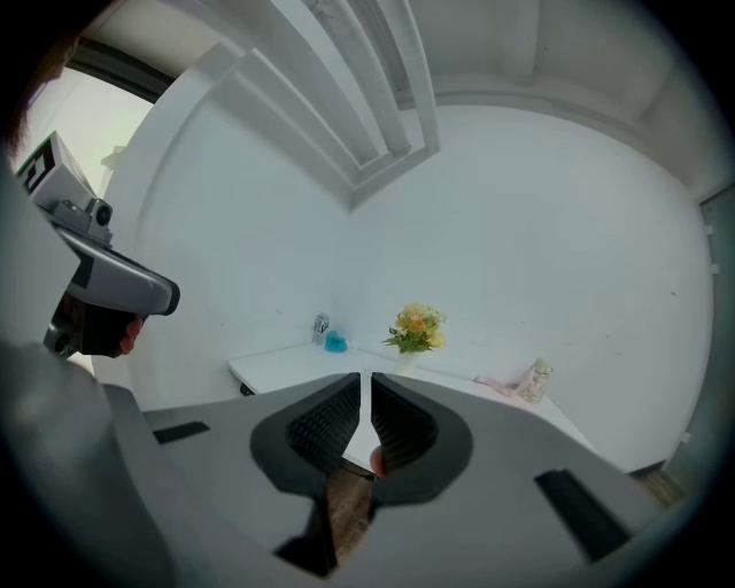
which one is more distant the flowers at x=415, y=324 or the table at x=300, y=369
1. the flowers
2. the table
2. the table
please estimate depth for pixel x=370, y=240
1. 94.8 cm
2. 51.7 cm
1. 94.8 cm
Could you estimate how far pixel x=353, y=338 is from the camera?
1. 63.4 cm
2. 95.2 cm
2. 95.2 cm
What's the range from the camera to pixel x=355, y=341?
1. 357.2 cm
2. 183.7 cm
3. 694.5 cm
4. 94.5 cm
4. 94.5 cm
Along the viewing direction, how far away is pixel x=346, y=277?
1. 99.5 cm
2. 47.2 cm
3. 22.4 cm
1. 99.5 cm
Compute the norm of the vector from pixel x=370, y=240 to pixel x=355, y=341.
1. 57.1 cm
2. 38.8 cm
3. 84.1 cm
1. 57.1 cm
